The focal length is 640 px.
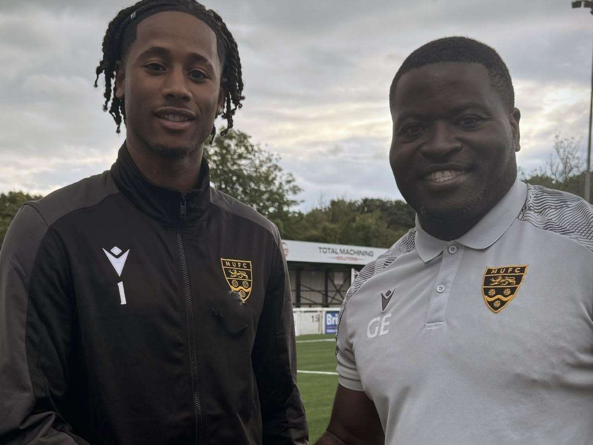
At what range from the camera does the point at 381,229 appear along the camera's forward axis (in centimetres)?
5566

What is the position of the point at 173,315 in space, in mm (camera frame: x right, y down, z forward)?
(-463, 351, 2424)

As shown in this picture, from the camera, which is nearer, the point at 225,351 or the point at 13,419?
the point at 13,419

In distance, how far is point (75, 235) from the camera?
238 cm

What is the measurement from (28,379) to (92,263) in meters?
0.46

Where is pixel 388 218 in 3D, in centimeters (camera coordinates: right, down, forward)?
(1032, -50, 7192)

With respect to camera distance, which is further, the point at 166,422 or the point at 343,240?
the point at 343,240

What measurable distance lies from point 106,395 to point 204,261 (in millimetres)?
629

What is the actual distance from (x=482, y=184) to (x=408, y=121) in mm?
330

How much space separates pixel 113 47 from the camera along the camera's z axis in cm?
277

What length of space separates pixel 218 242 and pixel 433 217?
3.05 feet

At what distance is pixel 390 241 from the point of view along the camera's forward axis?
55683mm

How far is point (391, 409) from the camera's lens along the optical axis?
6.87 feet

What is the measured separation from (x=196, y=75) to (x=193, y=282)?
32.6 inches

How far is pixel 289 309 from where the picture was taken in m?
2.94

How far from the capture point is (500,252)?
2.06 m

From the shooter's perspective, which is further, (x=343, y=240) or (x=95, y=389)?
(x=343, y=240)

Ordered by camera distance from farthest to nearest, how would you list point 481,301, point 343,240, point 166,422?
point 343,240
point 166,422
point 481,301

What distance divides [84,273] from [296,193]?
43.5 m

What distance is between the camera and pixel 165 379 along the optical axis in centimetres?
237

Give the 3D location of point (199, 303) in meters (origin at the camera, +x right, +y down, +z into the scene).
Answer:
(-0.38, 0.31, 2.50)

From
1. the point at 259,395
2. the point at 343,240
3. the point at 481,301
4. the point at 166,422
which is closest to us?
the point at 481,301

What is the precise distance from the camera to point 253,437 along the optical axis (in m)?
2.59
